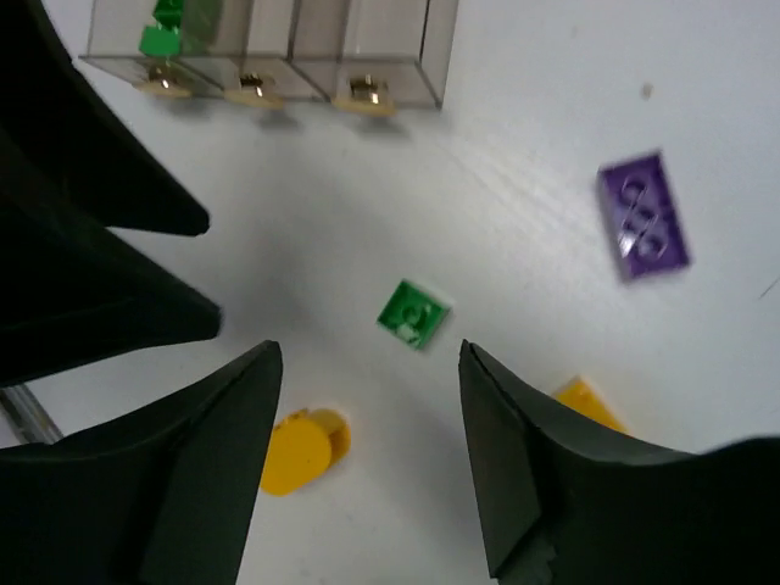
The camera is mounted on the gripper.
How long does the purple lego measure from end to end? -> 6.4 centimeters
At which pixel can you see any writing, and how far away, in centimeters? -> This photo doesn't show any writing.
